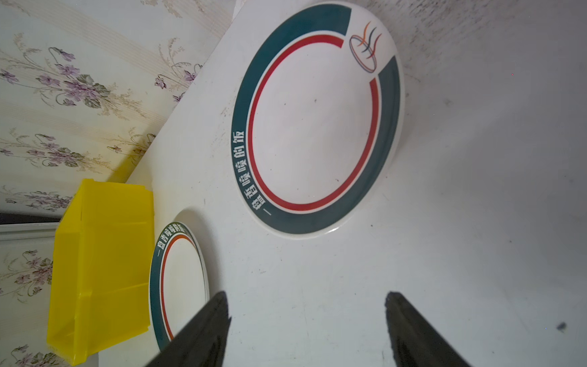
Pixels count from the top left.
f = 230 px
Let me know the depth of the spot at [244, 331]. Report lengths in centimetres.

24.3 cm

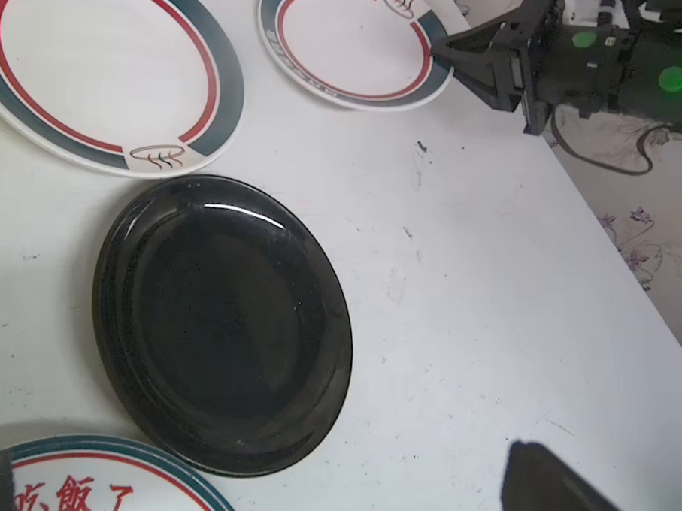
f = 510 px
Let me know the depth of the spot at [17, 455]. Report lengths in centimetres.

18.0 cm

